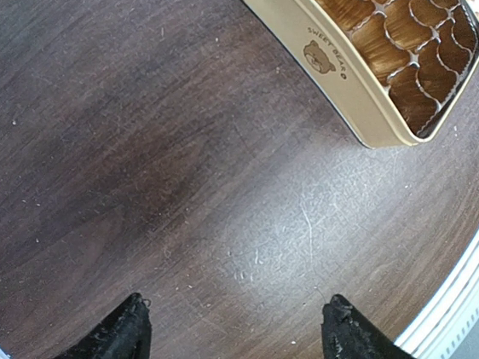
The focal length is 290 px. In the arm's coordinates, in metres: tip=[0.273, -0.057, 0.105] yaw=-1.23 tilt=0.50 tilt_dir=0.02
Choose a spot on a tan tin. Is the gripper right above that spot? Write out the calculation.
Tan tin: pixel (388, 37)
Spot straight below the gripper: (211, 247)
Offset right in the picture ~ 0.119 m
Offset up in the picture ~ 0.146 m
Picture right, in the arm's axes = (cos(yaw), sin(yaw)) = (cos(-1.23), sin(-1.23)) = (0.334, -0.942)
Picture up, in the arm's axes = (-sin(yaw), cos(yaw)) = (0.942, 0.334)
Move = offset right * picture right + offset up * picture up = 0.119 * (0.334, -0.942) + 0.146 * (0.942, 0.334) = (0.177, -0.063) m
New position = tip + move = (0.273, -0.057) + (0.177, -0.063) = (0.450, -0.120) m
Distance to move = sqrt(0.177**2 + (-0.063)**2) = 0.188 m
Lined up (within 0.02 m)? 0.188 >= 0.02, so no
